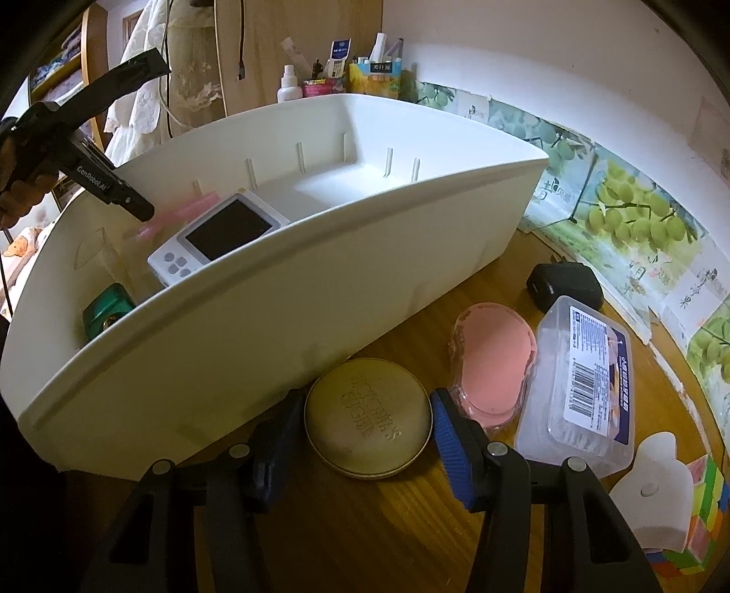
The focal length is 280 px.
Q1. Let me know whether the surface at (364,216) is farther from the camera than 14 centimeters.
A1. No

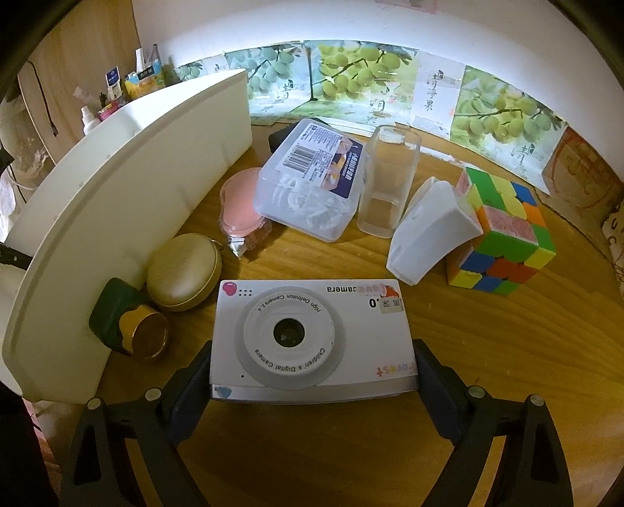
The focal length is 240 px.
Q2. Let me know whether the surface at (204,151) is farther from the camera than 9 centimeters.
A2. Yes

